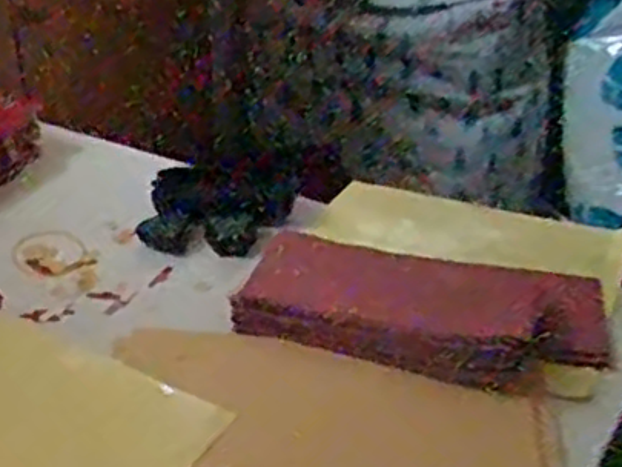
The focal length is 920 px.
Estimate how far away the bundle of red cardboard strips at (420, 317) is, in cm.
59.5
